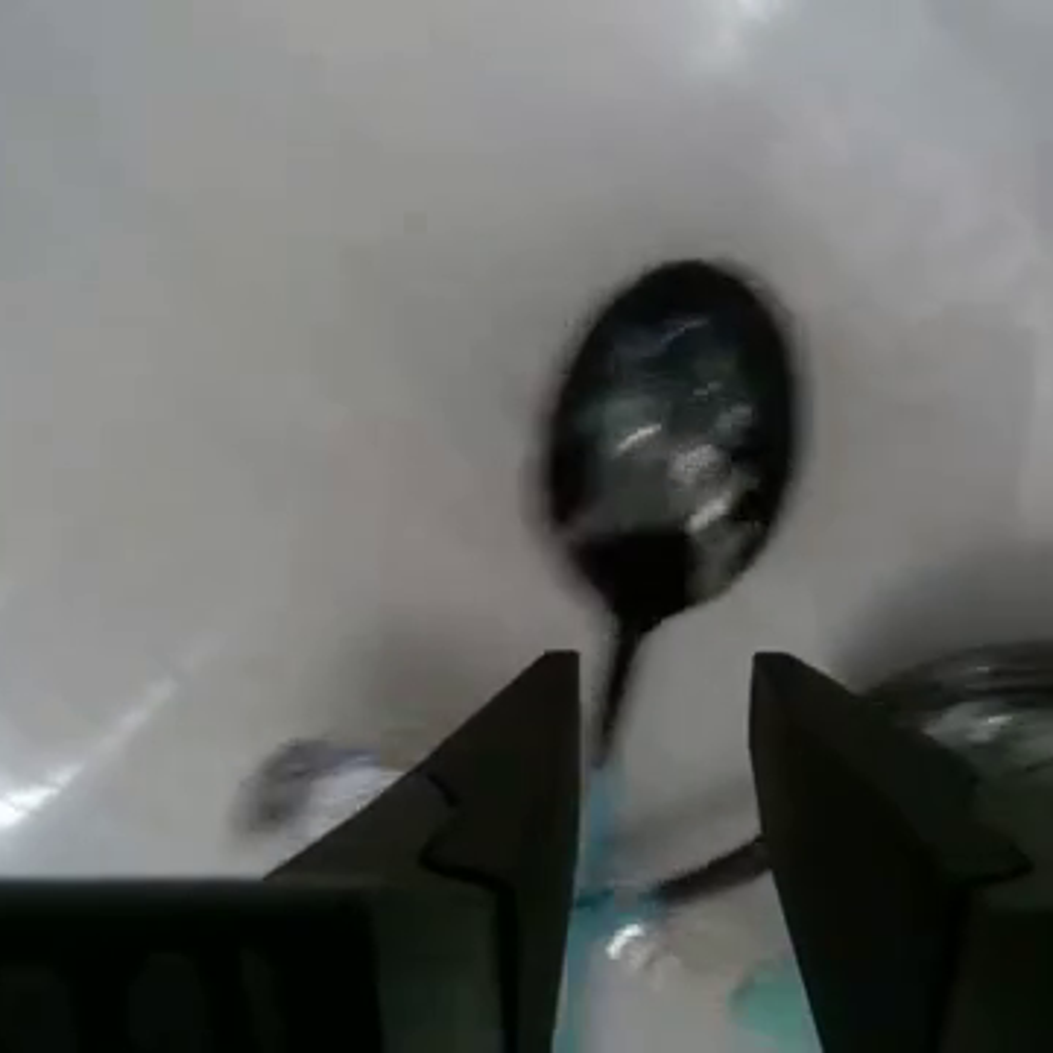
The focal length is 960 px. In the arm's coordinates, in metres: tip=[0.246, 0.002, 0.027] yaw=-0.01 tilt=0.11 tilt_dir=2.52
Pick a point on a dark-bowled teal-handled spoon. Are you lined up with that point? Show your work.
Dark-bowled teal-handled spoon: at (662, 440)
Where the gripper would land: (664, 629)
Offset right in the image ~ -0.001 m
Offset up in the image ~ 0.026 m
Image right, in the arm's axes = (cos(yaw), sin(yaw)) = (cos(-0.01), sin(-0.01)) = (1.000, -0.010)
Image up, in the arm's axes = (-sin(yaw), cos(yaw)) = (0.010, 1.000)
Move = offset right * image right + offset up * image up = -0.001 * (1.000, -0.010) + 0.026 * (0.010, 1.000) = (-0.001, 0.026) m
Goal = tip + move = (0.246, 0.002) + (-0.001, 0.026) = (0.245, 0.028) m
Length of the move = sqrt((-0.001)**2 + 0.026**2) = 0.026 m
Lined up (within 0.02 m)? 0.026 >= 0.02, so no
